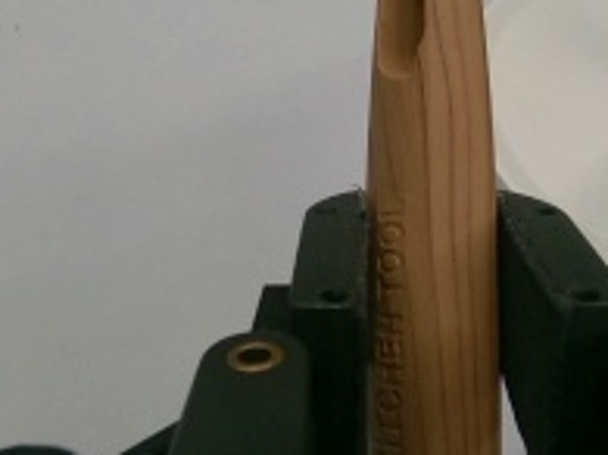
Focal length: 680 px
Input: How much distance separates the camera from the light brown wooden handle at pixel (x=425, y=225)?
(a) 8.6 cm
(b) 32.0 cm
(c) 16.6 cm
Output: a
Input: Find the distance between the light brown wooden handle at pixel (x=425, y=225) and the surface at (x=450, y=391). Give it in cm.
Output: 2.1 cm
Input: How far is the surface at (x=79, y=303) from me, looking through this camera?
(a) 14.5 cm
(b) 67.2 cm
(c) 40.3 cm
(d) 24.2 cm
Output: d
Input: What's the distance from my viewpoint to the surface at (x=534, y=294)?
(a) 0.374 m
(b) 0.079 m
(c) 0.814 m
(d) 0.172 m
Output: b
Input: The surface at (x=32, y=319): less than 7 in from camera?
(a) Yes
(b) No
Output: b
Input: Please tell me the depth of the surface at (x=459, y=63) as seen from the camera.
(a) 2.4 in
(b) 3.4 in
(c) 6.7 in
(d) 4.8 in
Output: b
